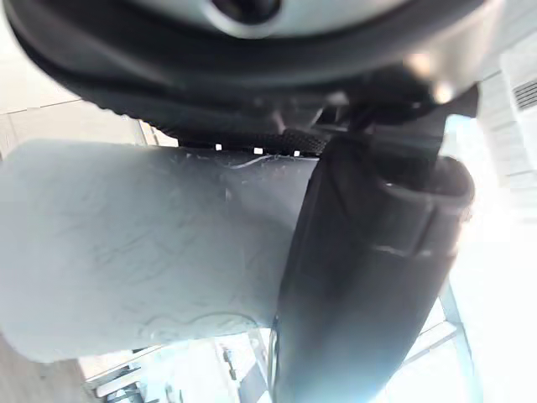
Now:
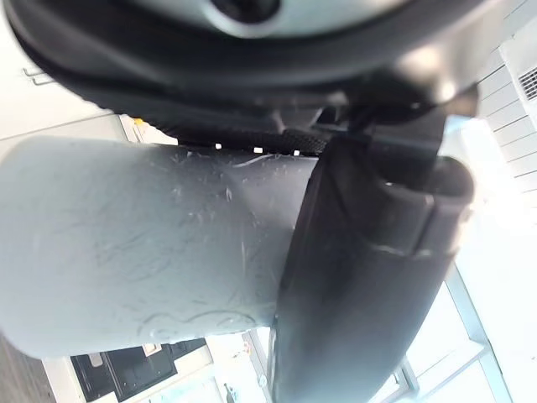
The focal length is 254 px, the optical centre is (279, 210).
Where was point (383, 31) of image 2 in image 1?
on the gripper
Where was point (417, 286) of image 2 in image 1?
on the gripper
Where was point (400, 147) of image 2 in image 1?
on the gripper
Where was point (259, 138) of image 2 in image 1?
on the gripper
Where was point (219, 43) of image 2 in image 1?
on the gripper
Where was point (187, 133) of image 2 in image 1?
on the gripper
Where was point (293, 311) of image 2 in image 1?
on the gripper
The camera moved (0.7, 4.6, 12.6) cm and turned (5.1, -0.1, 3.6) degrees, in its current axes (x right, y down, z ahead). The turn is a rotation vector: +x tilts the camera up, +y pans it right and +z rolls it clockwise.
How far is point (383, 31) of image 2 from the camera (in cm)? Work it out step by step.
Same point in image 1: it moves with the camera, so can't triangulate
Depth ≈ 4.5 cm
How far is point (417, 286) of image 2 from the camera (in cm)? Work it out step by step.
Same point in image 1: it moves with the camera, so can't triangulate
Depth ≈ 6.0 cm
